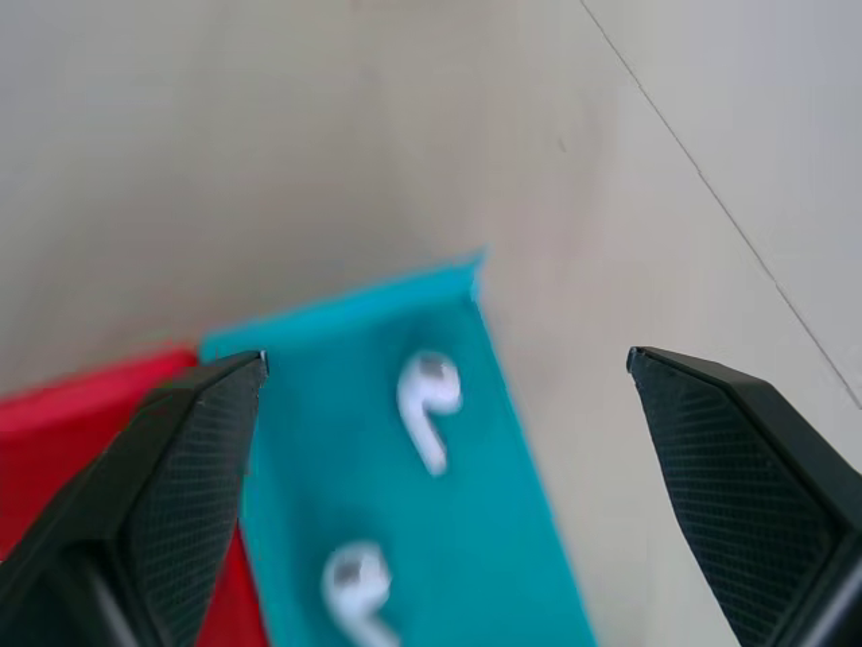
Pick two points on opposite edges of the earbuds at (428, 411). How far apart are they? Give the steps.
Physical span ≈ 3.7 cm
Edge pixels: (428, 351), (428, 471)
Apparent span = 471 − 351 = 120 px
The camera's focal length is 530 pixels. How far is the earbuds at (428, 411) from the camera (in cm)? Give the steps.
Distance = focal length × physical span / apparent span = 530 × 3.7 / 120 = 16.3 cm
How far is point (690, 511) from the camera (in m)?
0.08
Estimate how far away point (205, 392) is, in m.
0.07
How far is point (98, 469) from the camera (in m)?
0.06
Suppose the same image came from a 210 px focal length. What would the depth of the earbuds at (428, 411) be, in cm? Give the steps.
Distance = focal length × physical span / apparent span = 210 × 3.7 / 120 = 6.5 cm
